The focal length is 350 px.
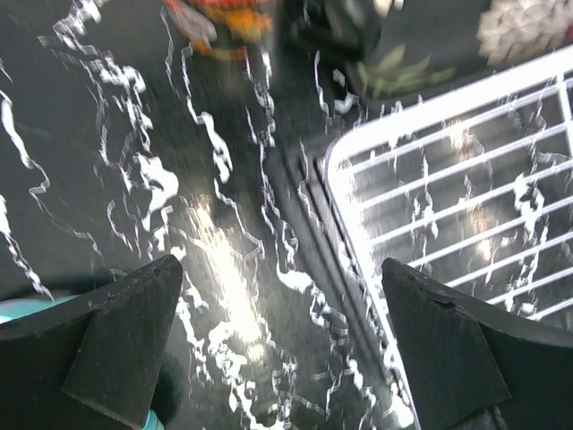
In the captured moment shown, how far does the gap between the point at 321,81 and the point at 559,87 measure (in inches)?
8.03

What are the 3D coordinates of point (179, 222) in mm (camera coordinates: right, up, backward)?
(-88, -3, -283)

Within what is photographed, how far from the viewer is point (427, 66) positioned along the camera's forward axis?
26.6 cm

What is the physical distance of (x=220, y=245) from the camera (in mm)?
289

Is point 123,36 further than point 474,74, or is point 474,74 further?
point 474,74

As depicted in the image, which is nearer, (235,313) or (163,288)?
(163,288)

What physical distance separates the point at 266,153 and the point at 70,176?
0.504 feet

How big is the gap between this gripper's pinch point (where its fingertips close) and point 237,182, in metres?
0.15

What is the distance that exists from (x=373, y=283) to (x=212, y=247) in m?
0.14

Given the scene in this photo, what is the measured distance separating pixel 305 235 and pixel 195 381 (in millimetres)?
162

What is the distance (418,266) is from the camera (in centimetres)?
30.8

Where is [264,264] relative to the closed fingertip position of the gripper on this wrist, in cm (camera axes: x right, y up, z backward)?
(-1.8, -2.0, -14.6)

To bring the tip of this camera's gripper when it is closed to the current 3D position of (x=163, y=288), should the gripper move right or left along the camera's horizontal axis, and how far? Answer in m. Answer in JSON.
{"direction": "left", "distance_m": 0.042}

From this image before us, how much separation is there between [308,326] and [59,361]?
25.9cm

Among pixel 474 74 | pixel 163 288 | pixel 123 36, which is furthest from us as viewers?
pixel 474 74

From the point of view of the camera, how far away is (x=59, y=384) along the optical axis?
0.216 feet

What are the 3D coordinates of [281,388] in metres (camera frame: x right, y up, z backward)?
(-0.006, -0.154, -0.316)

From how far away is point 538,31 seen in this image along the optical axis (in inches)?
10.50

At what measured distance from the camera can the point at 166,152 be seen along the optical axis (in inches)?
10.75

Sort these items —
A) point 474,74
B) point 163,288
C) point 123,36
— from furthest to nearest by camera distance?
point 474,74
point 123,36
point 163,288

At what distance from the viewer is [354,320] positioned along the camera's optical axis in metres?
0.31

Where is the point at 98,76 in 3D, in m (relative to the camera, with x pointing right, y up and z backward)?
(-0.143, 0.107, -0.260)

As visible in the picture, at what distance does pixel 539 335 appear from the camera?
0.07 metres

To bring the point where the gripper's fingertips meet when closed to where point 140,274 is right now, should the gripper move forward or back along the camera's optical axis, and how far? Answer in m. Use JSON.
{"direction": "back", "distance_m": 0.037}

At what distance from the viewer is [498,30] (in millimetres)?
269

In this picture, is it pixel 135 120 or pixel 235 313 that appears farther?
pixel 235 313

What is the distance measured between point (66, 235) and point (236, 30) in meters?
0.21
